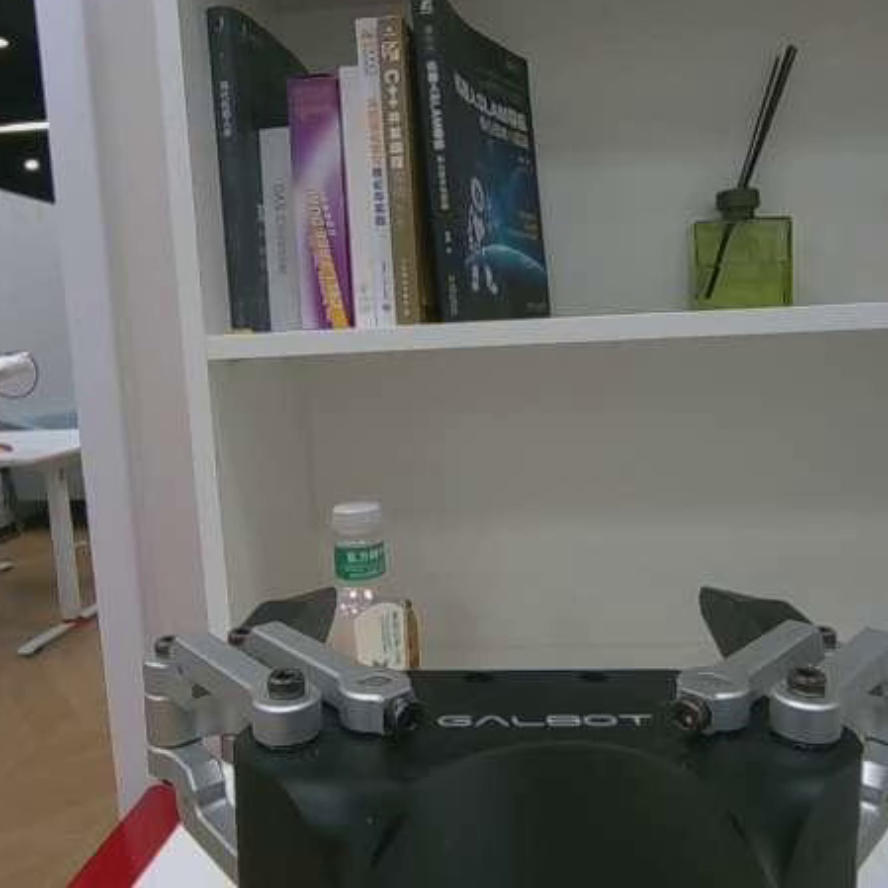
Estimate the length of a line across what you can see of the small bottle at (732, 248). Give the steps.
Physical size: about 8.9 cm
Opposite edges: (695, 248), (790, 248)
Apparent size = 790 - 695 = 95 px
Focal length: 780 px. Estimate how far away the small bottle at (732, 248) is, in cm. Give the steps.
Distance = focal length * physical size / apparent size = 780 * 8.9 / 95 = 73.1 cm
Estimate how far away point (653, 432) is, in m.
0.807
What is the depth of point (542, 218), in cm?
78.6
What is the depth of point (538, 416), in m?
0.815
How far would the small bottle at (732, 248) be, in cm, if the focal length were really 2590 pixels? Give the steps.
Distance = focal length * physical size / apparent size = 2590 * 8.9 / 95 = 242.6 cm
